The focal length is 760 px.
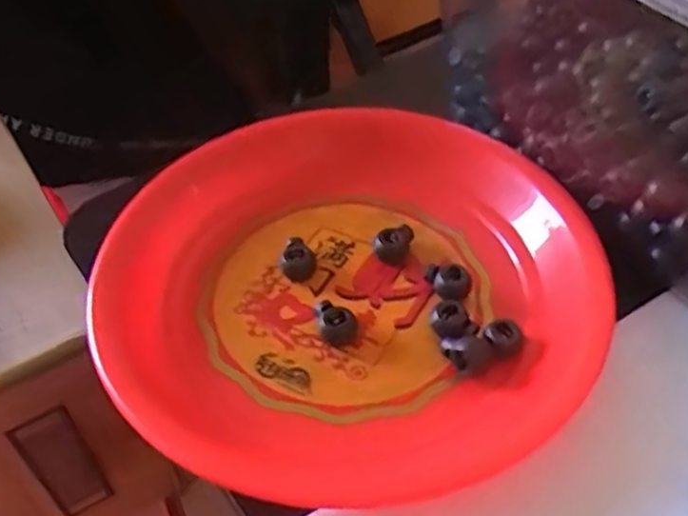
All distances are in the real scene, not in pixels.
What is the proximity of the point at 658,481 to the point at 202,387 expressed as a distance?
0.613 ft

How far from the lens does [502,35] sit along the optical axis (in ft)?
1.472

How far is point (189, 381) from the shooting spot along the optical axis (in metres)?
0.326

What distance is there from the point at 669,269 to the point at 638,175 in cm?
4.7

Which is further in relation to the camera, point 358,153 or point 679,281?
point 358,153

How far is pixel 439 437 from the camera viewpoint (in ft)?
1.012

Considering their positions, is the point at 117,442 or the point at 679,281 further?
the point at 117,442

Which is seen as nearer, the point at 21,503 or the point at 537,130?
the point at 537,130

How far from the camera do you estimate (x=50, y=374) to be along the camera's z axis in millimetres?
448

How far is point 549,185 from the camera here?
1.276 ft

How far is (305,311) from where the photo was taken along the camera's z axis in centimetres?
35.8

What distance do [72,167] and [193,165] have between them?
0.507m

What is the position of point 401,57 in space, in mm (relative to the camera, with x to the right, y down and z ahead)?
(62, -219, 830)

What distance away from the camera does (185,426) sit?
0.996 ft

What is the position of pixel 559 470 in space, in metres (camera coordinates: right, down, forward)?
(0.080, 0.079, 0.281)

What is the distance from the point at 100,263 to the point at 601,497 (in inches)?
9.54

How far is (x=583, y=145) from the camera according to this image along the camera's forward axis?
0.360m

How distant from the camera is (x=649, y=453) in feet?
0.957

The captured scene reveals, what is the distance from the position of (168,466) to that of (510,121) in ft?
1.210

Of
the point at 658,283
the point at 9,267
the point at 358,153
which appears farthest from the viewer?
the point at 9,267

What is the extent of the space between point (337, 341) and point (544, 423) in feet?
0.324

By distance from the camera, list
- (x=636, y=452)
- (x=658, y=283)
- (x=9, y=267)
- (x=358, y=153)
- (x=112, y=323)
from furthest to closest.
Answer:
(x=9, y=267), (x=358, y=153), (x=658, y=283), (x=112, y=323), (x=636, y=452)

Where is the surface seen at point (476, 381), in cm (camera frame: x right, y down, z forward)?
(5.7, 5.3, 32.7)
